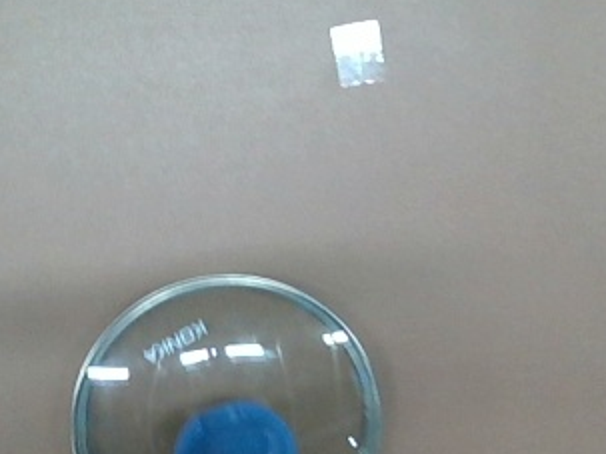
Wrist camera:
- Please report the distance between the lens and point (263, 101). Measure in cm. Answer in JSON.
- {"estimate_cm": 41.4}
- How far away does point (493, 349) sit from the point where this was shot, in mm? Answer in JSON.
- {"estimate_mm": 446}
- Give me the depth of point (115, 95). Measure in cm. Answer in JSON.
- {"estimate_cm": 40.3}
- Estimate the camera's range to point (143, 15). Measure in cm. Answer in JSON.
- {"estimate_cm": 40.2}
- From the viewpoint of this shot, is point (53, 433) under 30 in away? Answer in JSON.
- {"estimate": true}
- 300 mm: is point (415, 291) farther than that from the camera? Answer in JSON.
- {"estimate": true}
